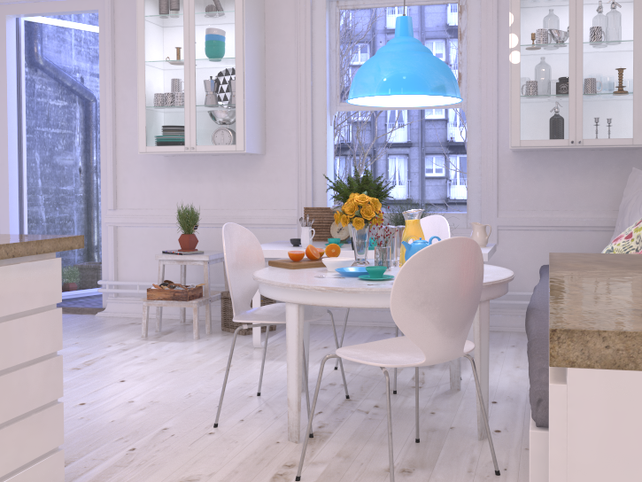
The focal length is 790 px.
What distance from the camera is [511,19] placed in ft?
16.0

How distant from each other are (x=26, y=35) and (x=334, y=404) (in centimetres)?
463

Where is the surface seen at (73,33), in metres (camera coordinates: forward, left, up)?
(6.98, 2.17, 1.83)

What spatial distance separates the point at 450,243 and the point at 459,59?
132 inches

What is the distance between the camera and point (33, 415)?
8.25 feet

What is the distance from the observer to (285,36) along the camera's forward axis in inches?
225

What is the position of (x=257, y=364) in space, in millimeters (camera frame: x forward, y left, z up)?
(4488, 356, -693)

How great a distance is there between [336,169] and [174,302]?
166 inches

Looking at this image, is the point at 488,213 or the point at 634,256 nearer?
the point at 634,256

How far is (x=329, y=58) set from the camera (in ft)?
18.9

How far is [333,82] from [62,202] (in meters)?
2.76

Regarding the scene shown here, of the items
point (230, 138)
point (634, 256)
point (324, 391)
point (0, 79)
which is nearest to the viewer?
point (634, 256)

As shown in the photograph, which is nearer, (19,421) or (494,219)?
(19,421)

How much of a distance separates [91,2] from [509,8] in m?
3.29

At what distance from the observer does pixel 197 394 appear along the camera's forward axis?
387cm

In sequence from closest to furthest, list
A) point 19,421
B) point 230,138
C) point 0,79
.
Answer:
point 19,421, point 230,138, point 0,79

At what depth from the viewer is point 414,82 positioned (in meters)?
3.49

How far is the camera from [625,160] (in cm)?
511

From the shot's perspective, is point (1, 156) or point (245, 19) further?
point (1, 156)

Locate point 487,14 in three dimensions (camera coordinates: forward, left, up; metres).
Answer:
(5.29, -1.15, 1.56)

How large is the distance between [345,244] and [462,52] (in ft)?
5.43

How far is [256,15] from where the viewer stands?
5.60m

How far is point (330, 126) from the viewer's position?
19.1 feet
